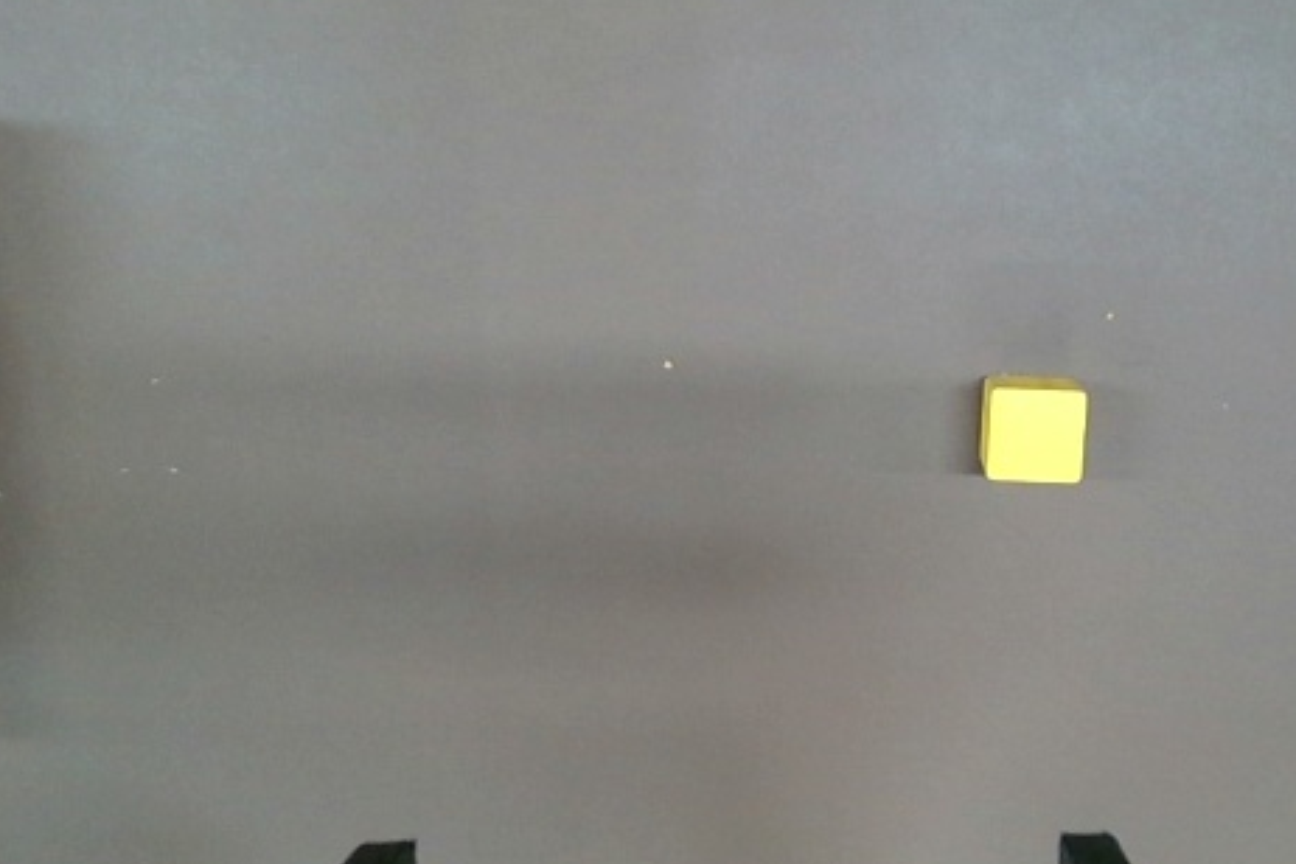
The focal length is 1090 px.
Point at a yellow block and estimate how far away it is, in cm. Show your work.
Pixel: (1033, 416)
Opposite edges: (1033, 377), (1033, 481)
Size in the image = 481 − 377 = 104 px
True size ≈ 5.5 cm
Distance from the camera = focal length × true size ÷ size in the image = 1090 × 5.5 ÷ 104 = 57.6 cm
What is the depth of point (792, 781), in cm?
67.4
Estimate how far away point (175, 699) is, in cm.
69.9
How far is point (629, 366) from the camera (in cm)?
62.3
